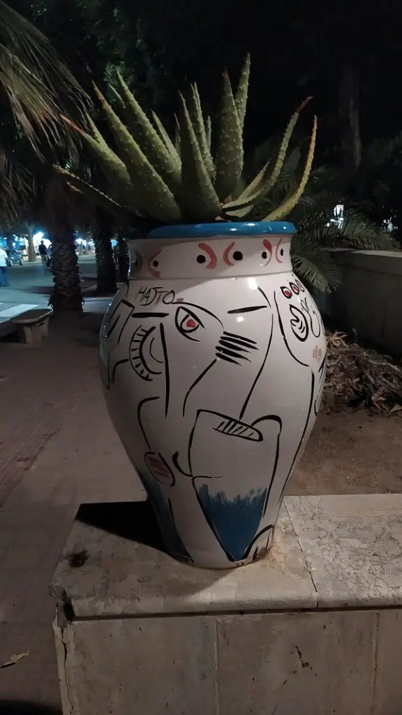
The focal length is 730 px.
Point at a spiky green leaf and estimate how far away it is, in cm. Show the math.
Pixel: (142, 173)
Edges: (98, 91), (169, 221)
Size in pixels = √((169 - 98)² + (221 - 91)²) = 148 px
Physical size ≈ 32.2 cm
Depth = focal length · physical size / size in pixels = 730 · 32.2 / 148 = 158.8 cm
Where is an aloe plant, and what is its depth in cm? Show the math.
Pixel: (184, 160)
Edges: (56, 167), (311, 160)
Size in pixels = √((311 - 56)² + (167 - 160)²) = 255 px
Physical size ≈ 57.0 cm
Depth = focal length · physical size / size in pixels = 730 · 57.0 / 255 = 163.2 cm
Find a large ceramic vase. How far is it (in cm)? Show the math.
Pixel: (214, 382)
Edges: (211, 225), (214, 568)
Size in pixels = √((214 - 211)² + (568 - 225)²) = 343 px
Physical size ≈ 75.6 cm
Depth = focal length · physical size / size in pixels = 730 · 75.6 / 343 = 160.9 cm
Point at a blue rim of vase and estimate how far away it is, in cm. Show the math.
Pixel: (223, 230)
Edges: (147, 234), (294, 227)
Size in pixels = √((294 - 147)² + (234 - 227)²) = 147 px
Physical size ≈ 32.0 cm
Depth = focal length · physical size / size in pixels = 730 · 32.0 / 147 = 158.9 cm
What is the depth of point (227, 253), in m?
1.60
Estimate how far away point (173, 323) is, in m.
1.58
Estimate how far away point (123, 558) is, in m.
1.87
